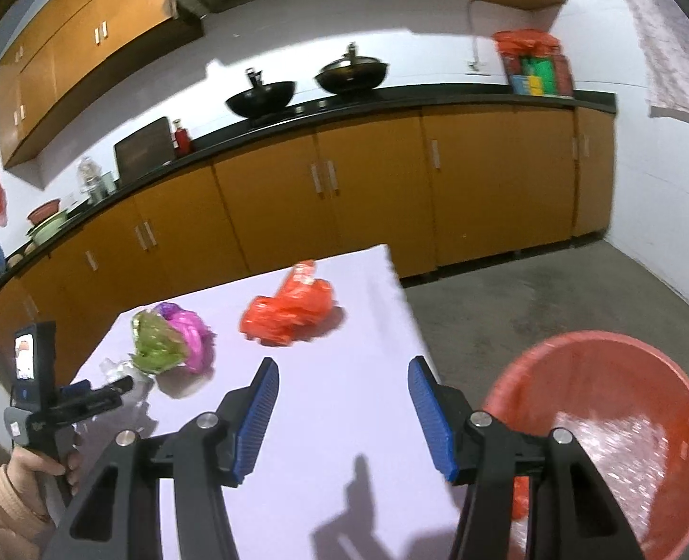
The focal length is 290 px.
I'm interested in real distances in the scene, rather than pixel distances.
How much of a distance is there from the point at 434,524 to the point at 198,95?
1.795 m

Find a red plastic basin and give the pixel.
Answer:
(632, 410)

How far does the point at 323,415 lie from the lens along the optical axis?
0.765 feet

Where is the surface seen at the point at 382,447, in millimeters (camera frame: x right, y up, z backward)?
(29, -125, -192)

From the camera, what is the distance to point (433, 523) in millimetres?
129

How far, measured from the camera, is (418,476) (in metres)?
0.163

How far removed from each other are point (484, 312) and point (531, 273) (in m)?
0.367

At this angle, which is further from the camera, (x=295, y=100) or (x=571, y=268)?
(x=295, y=100)

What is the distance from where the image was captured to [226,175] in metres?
0.940

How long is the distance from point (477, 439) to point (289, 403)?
8.60 inches

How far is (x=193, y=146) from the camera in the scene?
133.6 centimetres

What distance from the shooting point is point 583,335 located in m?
0.229

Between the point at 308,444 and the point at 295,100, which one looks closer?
the point at 308,444

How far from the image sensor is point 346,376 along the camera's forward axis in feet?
0.875

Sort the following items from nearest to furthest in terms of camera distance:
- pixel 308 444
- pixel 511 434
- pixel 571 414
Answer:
pixel 511 434 < pixel 308 444 < pixel 571 414

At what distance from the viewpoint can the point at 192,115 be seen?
1.256 m

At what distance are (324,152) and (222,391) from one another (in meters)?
0.867

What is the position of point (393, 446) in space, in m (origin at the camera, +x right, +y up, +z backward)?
(0.037, -0.123, -0.190)
